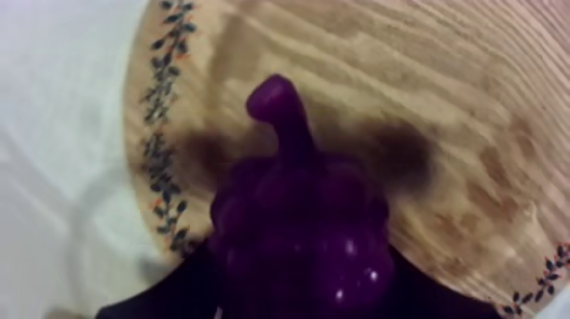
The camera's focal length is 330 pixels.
**Under 14 cm from the camera, pixel (171, 96)? Answer yes or no.**
No

**What's the as-the-crow-flies distance from pixel (403, 114) to pixel (8, 248)? (Unit: cm)**
40.2

**How far is pixel (399, 131) from me, looking through this camera? (Unit: cm)**
17.1

**How far into the scene is pixel (8, 248), counting from the camera? (Unit: cm)**
25.8

**Estimate how far pixel (105, 60) lies from pixel (399, 131) in the physical scene. (Unit: cm)**
19.5

